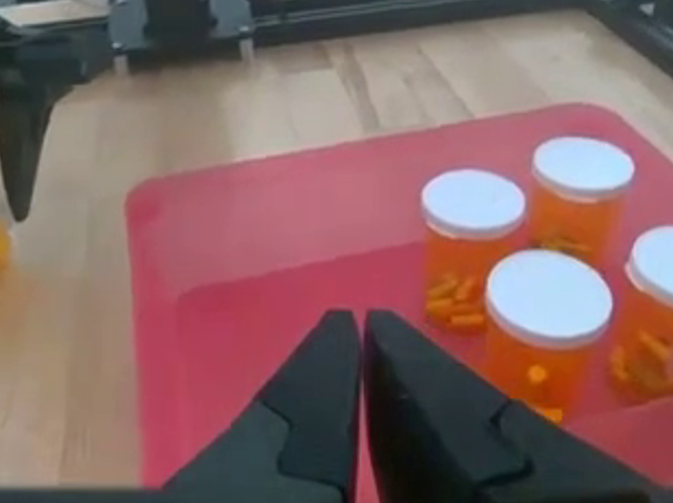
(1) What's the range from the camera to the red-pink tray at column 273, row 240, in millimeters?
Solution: 369 millimeters
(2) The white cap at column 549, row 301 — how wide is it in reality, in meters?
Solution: 0.047 meters
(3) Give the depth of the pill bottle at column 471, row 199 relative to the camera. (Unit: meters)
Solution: 0.319 meters
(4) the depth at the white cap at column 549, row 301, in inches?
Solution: 10.4 inches
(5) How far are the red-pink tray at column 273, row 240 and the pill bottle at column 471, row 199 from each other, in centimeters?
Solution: 10.7 centimeters
